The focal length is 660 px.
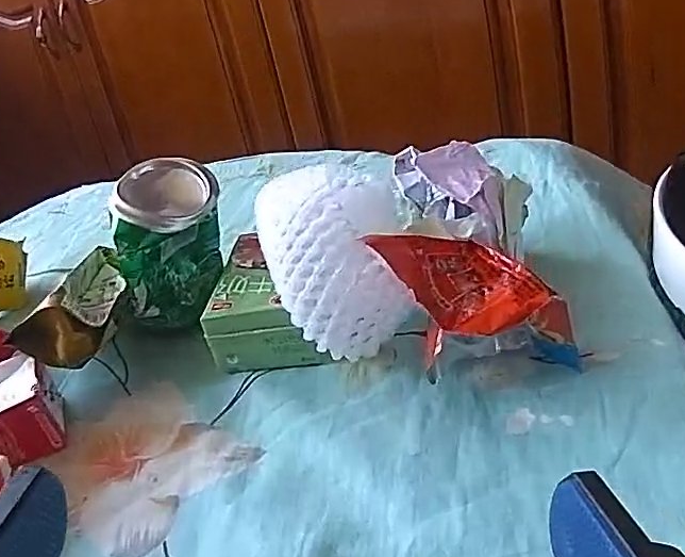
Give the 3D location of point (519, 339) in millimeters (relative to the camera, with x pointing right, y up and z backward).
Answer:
(76, -26, -272)

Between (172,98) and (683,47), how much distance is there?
849 mm

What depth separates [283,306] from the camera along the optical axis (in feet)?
0.886

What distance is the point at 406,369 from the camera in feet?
0.910

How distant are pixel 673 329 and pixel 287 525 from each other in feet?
0.591

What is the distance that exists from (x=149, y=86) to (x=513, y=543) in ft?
3.660

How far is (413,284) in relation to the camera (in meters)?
0.234

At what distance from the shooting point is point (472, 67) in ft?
2.914

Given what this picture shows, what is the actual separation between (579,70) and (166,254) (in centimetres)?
71.2

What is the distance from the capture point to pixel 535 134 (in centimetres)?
90.5

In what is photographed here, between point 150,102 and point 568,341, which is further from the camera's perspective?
point 150,102

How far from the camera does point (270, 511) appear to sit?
0.223 metres

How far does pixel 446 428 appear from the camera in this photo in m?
0.243

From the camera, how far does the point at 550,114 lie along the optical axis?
879 millimetres

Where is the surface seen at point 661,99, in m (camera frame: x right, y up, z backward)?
(0.438, 0.245, -0.800)

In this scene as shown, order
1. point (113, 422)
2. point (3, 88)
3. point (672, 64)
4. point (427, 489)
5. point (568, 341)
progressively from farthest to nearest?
point (3, 88) → point (672, 64) → point (113, 422) → point (568, 341) → point (427, 489)

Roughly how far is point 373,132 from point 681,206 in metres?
0.741

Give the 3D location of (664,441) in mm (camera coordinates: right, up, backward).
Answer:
(115, -57, -209)

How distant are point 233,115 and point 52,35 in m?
0.440

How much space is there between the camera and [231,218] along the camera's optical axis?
1.484 ft

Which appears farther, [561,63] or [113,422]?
[561,63]

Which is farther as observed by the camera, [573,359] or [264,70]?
[264,70]

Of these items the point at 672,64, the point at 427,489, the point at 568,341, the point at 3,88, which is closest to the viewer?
the point at 427,489
